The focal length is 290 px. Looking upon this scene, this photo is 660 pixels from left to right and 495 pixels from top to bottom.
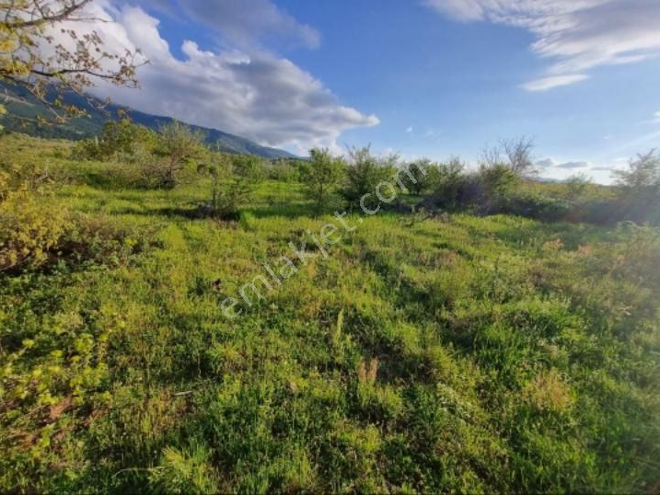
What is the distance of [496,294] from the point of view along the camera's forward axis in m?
4.91

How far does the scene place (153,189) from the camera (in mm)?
11770

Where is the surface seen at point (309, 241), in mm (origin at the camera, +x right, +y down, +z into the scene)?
(-487, -146, 7097)

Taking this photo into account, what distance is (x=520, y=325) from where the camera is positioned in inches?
163

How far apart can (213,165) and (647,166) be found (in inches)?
702

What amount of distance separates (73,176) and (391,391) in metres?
13.0

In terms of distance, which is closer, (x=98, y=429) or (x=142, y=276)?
(x=98, y=429)

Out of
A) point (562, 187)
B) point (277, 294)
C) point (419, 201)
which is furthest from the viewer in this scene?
point (562, 187)

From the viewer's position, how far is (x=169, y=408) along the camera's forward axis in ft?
8.83

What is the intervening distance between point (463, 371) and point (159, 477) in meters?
2.97

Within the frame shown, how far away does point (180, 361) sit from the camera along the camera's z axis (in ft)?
10.7

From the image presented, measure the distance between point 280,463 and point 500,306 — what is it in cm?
381

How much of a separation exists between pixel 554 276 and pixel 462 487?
5050 mm

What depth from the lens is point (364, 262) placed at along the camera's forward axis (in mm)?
6165

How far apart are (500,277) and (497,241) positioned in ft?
9.87

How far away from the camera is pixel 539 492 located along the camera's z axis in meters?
2.09

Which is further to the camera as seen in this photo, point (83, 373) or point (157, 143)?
point (157, 143)

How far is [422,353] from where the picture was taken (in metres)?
3.48

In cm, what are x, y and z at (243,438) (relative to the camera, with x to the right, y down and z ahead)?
(-71, 156, 241)

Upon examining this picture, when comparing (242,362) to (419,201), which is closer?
(242,362)

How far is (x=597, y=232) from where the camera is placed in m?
9.77

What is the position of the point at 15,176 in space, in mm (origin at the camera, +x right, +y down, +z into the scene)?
(-3770, -856, 3527)

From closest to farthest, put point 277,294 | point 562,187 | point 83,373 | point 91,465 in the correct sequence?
point 91,465, point 83,373, point 277,294, point 562,187
